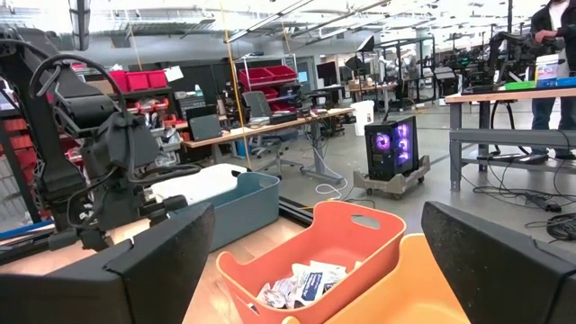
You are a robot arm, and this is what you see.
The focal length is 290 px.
1. distance from camera to the orange bin seen at (x=340, y=242)?
0.439 metres
2. Looking at the gripper, is the orange bin seen at (x=340, y=242) off to its left or its right?
right
3. Teleop check: in the wrist view, should I jog up or down to line up with the orange bin seen at (x=340, y=242), and how far?
down by 0.211 metres
